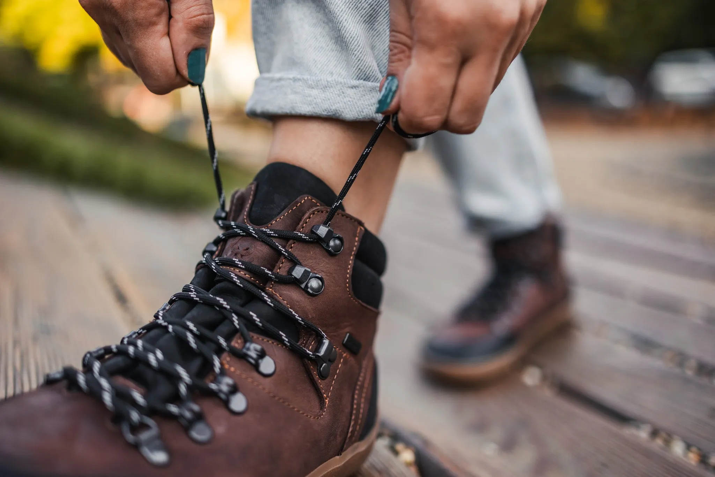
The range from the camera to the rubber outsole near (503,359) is 0.697 m.
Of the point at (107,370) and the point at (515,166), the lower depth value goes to the point at (107,370).
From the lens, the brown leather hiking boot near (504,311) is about 0.735 m away.
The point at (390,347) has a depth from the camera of 0.769 m.
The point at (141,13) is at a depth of 0.468 m.
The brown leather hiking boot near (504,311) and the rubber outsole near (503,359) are 0.060 m apart.
